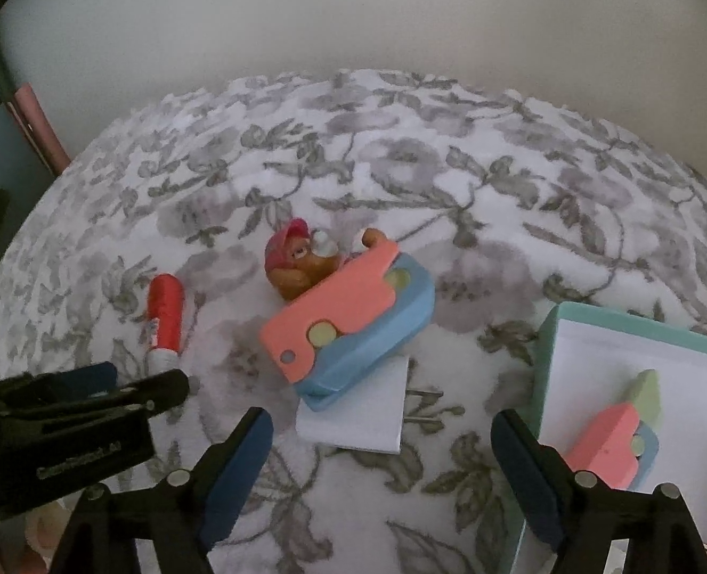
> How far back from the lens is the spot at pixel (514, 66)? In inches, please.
11.8 in
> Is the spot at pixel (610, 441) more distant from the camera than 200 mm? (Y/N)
N
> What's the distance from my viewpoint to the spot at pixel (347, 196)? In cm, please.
21.5 cm
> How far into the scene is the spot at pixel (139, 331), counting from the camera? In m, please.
0.189 m
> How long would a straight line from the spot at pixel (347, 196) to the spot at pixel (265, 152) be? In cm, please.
11.4 cm
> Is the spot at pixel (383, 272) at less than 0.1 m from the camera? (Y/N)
N
